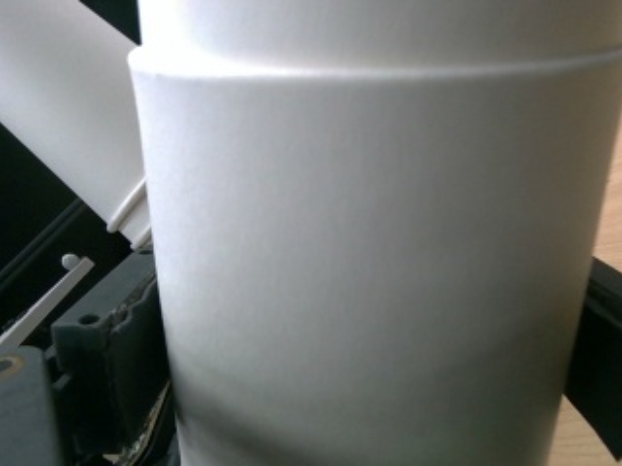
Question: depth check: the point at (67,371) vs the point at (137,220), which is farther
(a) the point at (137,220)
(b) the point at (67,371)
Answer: a

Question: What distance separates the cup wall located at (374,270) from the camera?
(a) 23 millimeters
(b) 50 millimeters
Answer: b

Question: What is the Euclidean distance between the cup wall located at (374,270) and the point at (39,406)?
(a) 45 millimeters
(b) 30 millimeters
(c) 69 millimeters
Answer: a

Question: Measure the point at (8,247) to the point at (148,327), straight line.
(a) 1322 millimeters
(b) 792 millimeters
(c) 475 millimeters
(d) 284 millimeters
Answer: a

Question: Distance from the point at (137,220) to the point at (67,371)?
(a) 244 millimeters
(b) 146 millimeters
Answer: b

